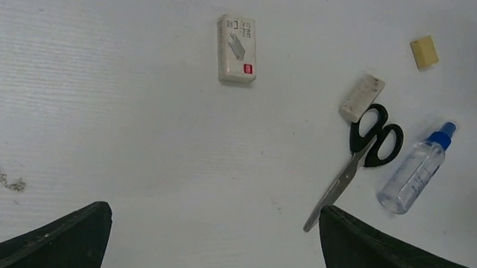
> how far is the beige eraser at 425,52 away from the gripper tips
a. 14.3 in
b. 8.2 in
a
